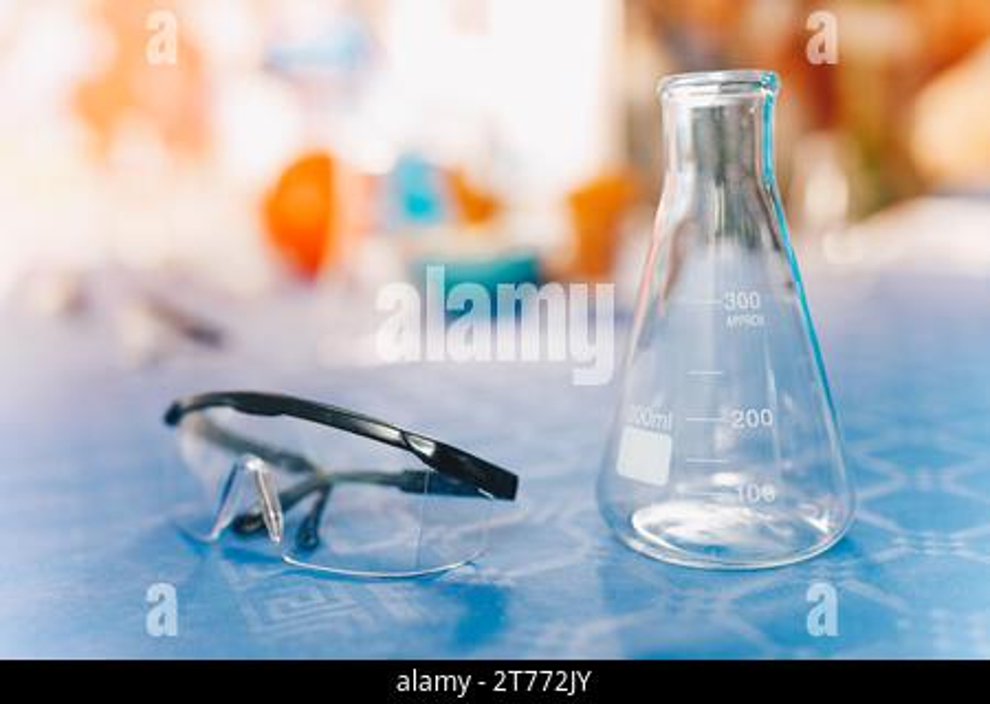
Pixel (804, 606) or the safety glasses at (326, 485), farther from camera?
the safety glasses at (326, 485)
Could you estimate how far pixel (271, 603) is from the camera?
approximately 45.5 cm
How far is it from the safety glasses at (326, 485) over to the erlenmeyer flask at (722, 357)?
approximately 14.2 cm
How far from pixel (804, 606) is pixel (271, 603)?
approximately 16.0 cm
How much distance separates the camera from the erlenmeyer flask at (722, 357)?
approximately 48.3 cm
